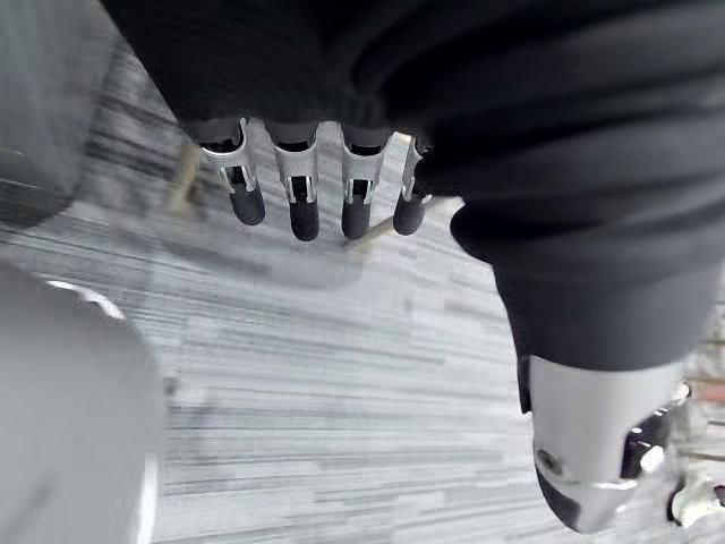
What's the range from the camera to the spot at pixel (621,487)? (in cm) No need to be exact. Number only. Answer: 11
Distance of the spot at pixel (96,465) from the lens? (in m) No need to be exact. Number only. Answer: 0.12
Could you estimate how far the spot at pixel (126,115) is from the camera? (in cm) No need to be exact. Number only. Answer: 52
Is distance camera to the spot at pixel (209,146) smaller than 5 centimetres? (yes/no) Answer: No
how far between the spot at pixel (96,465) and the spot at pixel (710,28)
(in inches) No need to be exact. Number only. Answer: 7
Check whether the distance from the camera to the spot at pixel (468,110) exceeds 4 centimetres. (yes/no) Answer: Yes
